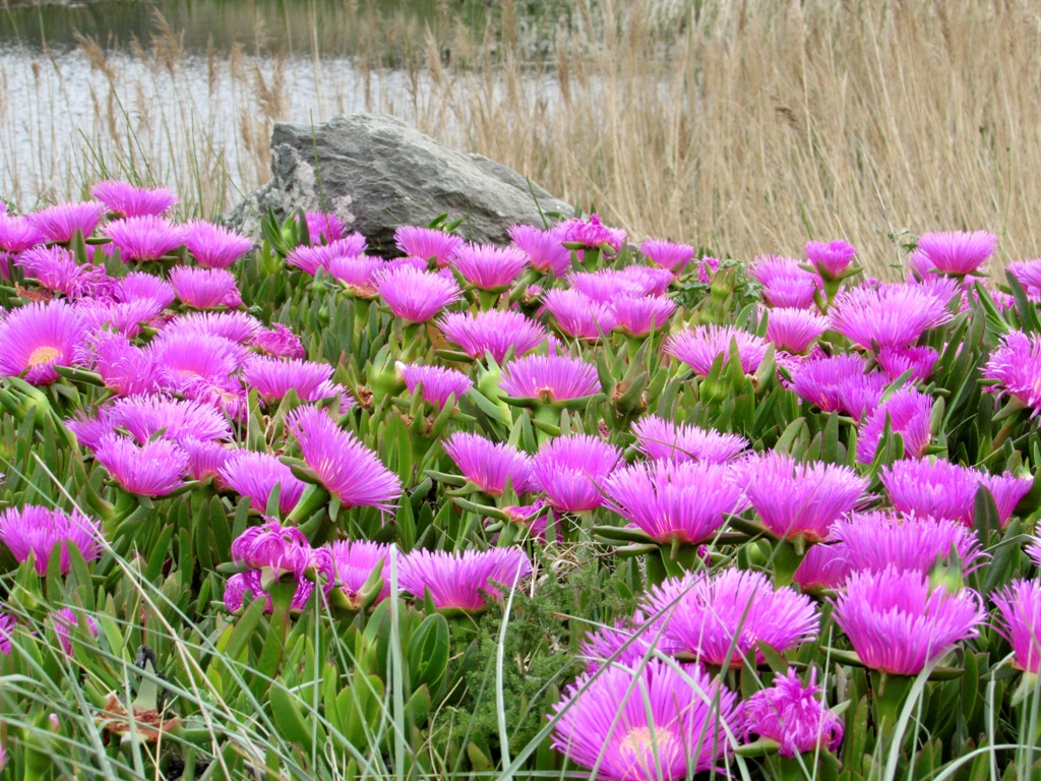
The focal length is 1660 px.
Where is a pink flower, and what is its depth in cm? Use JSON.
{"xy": [905, 619], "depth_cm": 85.1}
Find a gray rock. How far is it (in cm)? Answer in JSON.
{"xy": [390, 182], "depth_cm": 247.9}
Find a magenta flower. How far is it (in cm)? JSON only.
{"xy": [729, 615], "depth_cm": 88.5}
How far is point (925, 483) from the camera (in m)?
1.06
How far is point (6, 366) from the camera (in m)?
1.35
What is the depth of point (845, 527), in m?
0.95
